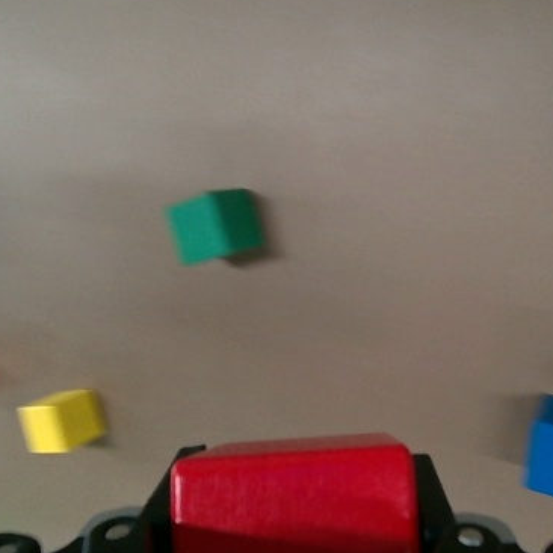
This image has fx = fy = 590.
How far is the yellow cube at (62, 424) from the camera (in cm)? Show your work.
Actual span ~ 5.6 cm
Endpoints: (54, 395), (70, 449)
Span in pixels = sqrt((70 - 54)**2 + (449 - 395)**2) = 56 px
Distance from the camera = focal length * actual span / span in pixels = 590 * 5.6 / 56 = 59.0 cm
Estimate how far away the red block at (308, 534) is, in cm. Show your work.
Actual span ~ 4.9 cm
Endpoints: (174, 540), (417, 530)
Span in pixels = sqrt((417 - 174)**2 + (540 - 530)**2) = 243 px
Distance from the camera = focal length * actual span / span in pixels = 590 * 4.9 / 243 = 11.9 cm
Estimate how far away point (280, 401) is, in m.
0.509
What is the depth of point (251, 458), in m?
0.124
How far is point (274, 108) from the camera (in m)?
0.459
